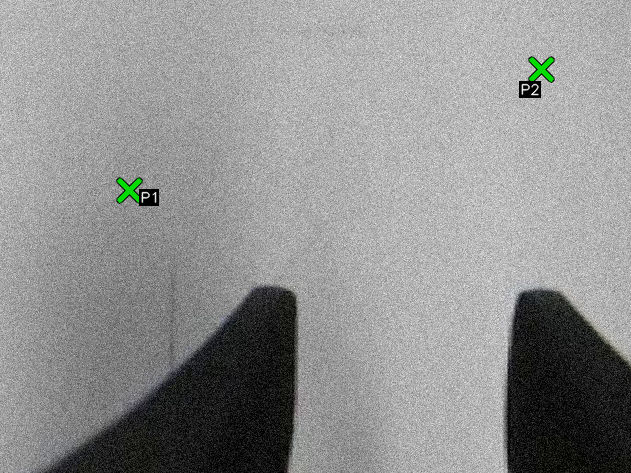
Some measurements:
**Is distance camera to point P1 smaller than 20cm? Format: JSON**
{"result": false}

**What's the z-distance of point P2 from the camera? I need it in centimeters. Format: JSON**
{"result_cm": 36.5}

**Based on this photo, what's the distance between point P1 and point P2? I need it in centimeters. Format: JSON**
{"result_cm": 17.3}

